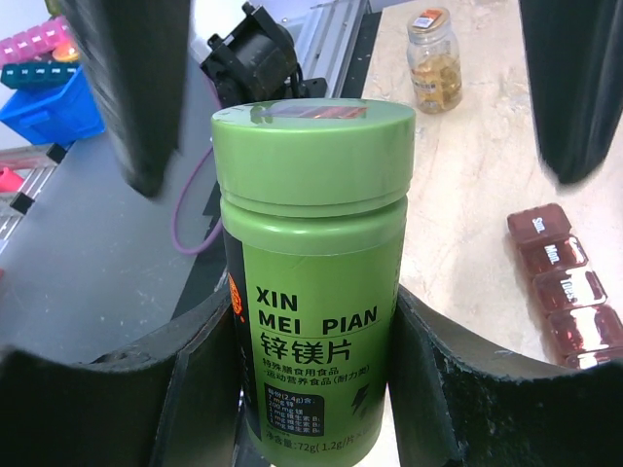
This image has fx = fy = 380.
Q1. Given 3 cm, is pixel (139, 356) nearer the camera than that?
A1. no

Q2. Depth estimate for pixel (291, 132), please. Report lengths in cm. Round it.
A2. 7

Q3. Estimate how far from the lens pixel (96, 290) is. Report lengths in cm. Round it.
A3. 47

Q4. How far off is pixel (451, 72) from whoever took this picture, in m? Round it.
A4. 0.39

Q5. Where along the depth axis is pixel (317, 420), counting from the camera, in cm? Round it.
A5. 11

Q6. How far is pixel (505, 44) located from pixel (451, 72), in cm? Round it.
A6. 11

